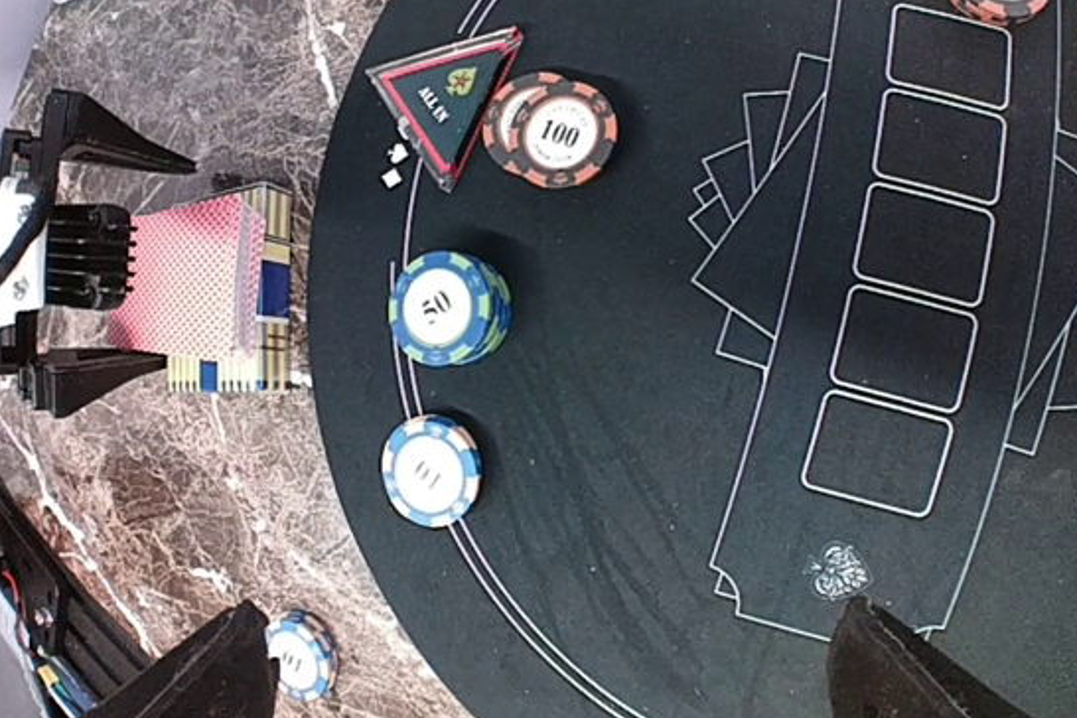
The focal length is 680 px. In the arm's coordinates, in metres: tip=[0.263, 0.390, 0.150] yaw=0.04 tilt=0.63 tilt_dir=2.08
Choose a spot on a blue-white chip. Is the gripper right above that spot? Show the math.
Blue-white chip: at (430, 450)
Going straight down, the gripper lands at: (678, 507)
Gap right in the image ≈ -0.088 m
Gap up in the image ≈ 0.018 m
Image right, in the arm's axes = (cos(yaw), sin(yaw)) = (cos(0.04), sin(0.04)) = (0.999, 0.040)
Image up, in the arm's axes = (-sin(yaw), cos(yaw)) = (-0.040, 0.999)
Move = gap right · image right + gap up · image up = -0.088 · (0.999, 0.040) + 0.018 · (-0.040, 0.999) = (-0.089, 0.014) m
Target = tip + move = (0.263, 0.390) + (-0.089, 0.014) = (0.174, 0.404) m
Length of the move = √((-0.089)² + 0.014²) = 0.090 m
Lined up (within 0.02 m)? 0.090 ≥ 0.02, so no
